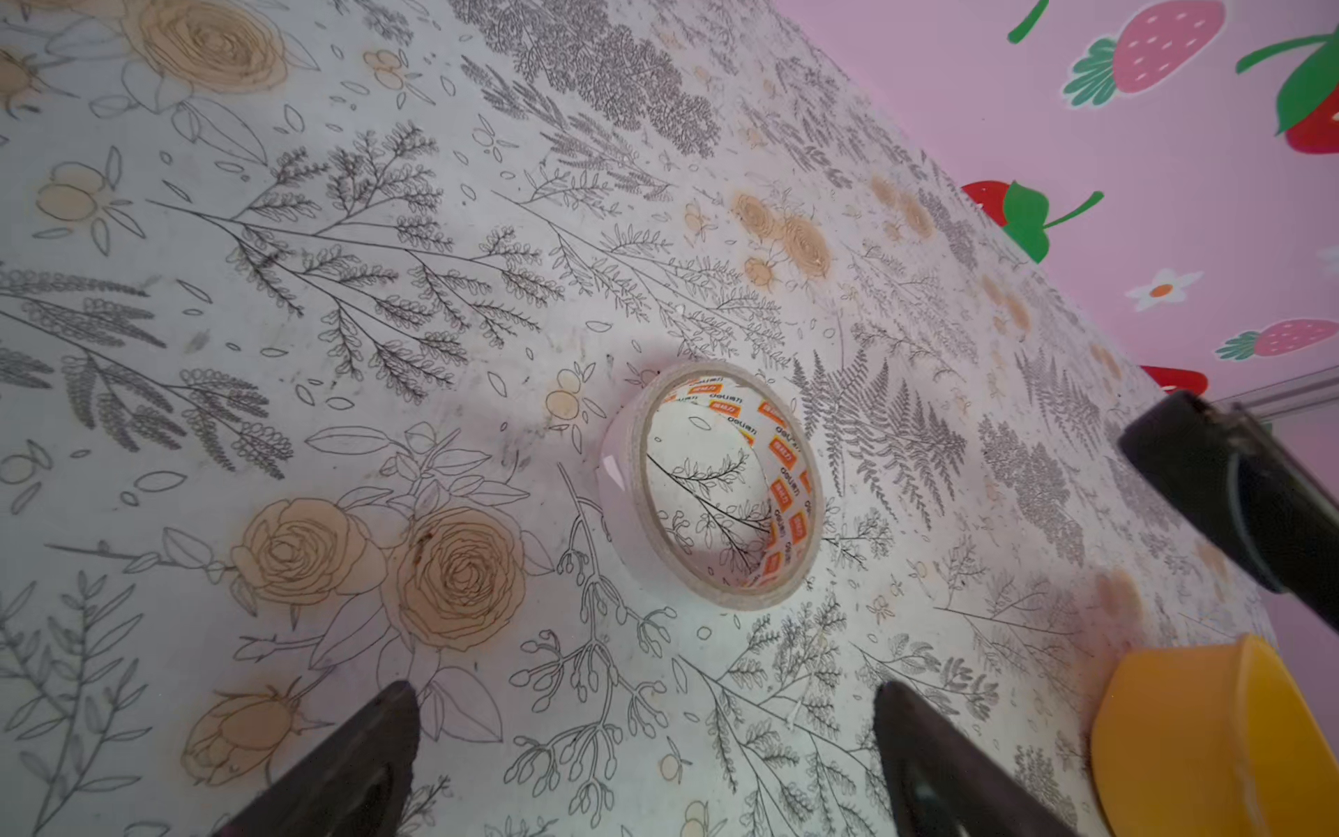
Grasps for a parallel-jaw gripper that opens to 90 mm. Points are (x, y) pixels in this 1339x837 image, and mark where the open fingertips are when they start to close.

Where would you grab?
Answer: [[731, 548], [764, 632]]

